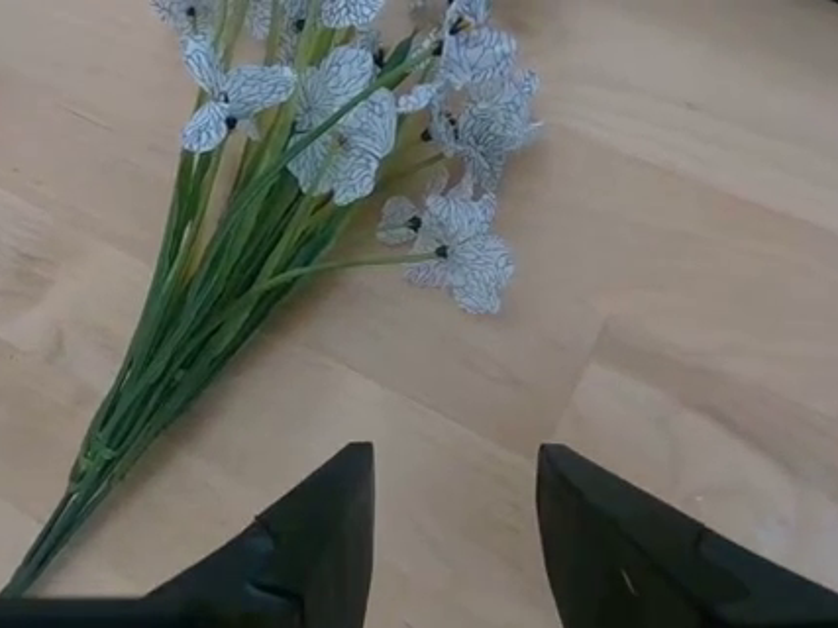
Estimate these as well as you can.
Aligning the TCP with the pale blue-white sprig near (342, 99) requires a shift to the left.
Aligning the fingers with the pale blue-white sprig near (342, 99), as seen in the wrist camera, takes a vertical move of 6 centimetres up.
